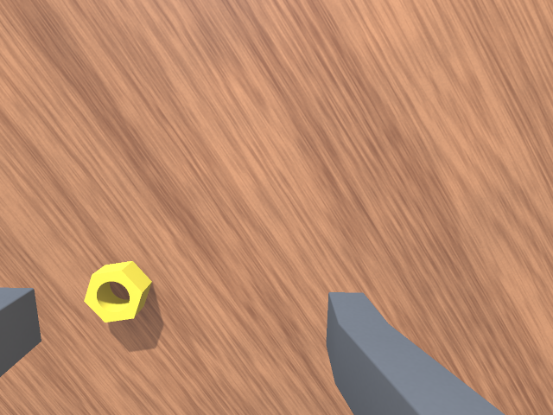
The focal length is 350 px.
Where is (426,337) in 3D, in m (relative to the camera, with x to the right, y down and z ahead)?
(0.061, 0.053, 0.141)

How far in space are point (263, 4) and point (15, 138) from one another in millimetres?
101

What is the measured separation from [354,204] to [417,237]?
28 mm

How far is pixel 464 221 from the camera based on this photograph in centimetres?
13.2

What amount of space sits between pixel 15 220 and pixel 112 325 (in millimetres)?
55

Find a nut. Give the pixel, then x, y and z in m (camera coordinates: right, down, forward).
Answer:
[109, 300], at (-0.065, 0.036, 0.134)

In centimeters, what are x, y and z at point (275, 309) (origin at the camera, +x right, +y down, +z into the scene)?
(-0.1, 4.1, 13.9)

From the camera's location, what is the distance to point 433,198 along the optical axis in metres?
0.13

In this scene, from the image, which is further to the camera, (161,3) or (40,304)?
(40,304)

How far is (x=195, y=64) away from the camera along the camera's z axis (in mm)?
121

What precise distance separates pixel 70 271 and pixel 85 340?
0.03 metres

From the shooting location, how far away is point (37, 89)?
123 mm

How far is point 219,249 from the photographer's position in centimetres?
13.4

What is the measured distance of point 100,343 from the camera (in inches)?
5.61

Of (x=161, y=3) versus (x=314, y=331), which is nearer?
(x=161, y=3)

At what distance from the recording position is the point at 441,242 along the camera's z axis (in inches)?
5.24

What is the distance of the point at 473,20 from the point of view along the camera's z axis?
11.8 cm
